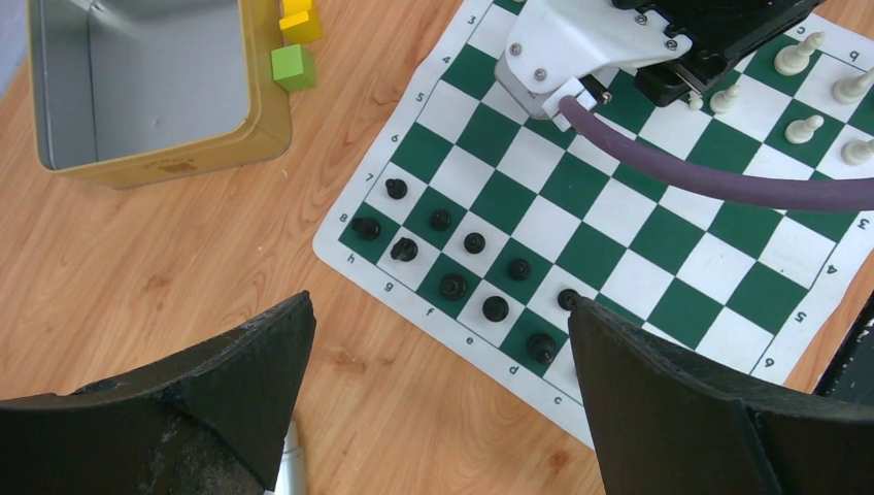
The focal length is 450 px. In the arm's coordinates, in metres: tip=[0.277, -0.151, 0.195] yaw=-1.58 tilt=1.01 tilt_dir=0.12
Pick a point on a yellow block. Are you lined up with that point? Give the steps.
Yellow block: at (299, 23)
Spot straight below the gripper: (491, 302)
Error right in the picture ~ -0.145 m
Error up in the picture ~ 0.216 m
Picture right, in the arm's axes = (cos(yaw), sin(yaw)) = (cos(-1.58), sin(-1.58)) = (-0.009, -1.000)
Picture up, in the arm's axes = (-sin(yaw), cos(yaw)) = (1.000, -0.009)
Move = error right * picture right + error up * picture up = -0.145 * (-0.009, -1.000) + 0.216 * (1.000, -0.009) = (0.217, 0.143) m
New position = tip + move = (0.277, -0.151) + (0.217, 0.143) = (0.494, -0.008) m
Length of the move = sqrt(0.217**2 + 0.143**2) = 0.260 m
Lined up (within 0.02 m)? 0.260 >= 0.02, so no
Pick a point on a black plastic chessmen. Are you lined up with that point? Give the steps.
Black plastic chessmen: at (496, 308)
Spot straight below the gripper: (491, 302)
Error right in the picture ~ 0.004 m
Error up in the picture ~ -0.004 m
Picture right, in the arm's axes = (cos(yaw), sin(yaw)) = (cos(-1.58), sin(-1.58)) = (-0.009, -1.000)
Picture up, in the arm's axes = (-sin(yaw), cos(yaw)) = (1.000, -0.009)
Move = error right * picture right + error up * picture up = 0.004 * (-0.009, -1.000) + (-0.004) * (1.000, -0.009) = (-0.004, -0.004) m
New position = tip + move = (0.277, -0.151) + (-0.004, -0.004) = (0.273, -0.155) m
Length of the move = sqrt((-0.004)**2 + (-0.004)**2) = 0.006 m
Lined up (within 0.02 m)? 0.006 < 0.02, so yes
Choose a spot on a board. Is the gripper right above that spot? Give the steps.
Board: at (727, 273)
Spot straight below the gripper: (491, 302)
Error right in the picture ~ 0.161 m
Error up in the picture ~ 0.020 m
Picture right, in the arm's axes = (cos(yaw), sin(yaw)) = (cos(-1.58), sin(-1.58)) = (-0.009, -1.000)
Picture up, in the arm's axes = (-sin(yaw), cos(yaw)) = (1.000, -0.009)
Move = error right * picture right + error up * picture up = 0.161 * (-0.009, -1.000) + 0.020 * (1.000, -0.009) = (0.019, -0.161) m
New position = tip + move = (0.277, -0.151) + (0.019, -0.161) = (0.296, -0.312) m
Length of the move = sqrt(0.019**2 + (-0.161)**2) = 0.162 m
Lined up (within 0.02 m)? 0.162 >= 0.02, so no
